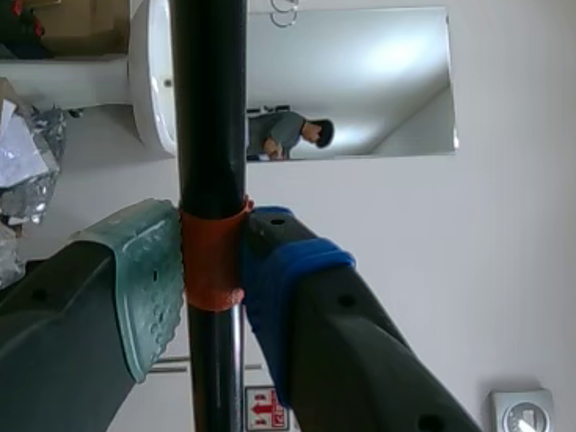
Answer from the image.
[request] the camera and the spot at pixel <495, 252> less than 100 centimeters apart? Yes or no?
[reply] No
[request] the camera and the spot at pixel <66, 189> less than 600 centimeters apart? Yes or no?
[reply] Yes
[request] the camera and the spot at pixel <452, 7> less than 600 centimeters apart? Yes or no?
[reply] Yes
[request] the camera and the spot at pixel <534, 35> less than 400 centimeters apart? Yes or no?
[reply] Yes
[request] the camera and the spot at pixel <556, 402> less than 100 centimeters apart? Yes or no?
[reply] No
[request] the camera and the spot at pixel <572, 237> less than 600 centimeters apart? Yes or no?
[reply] Yes
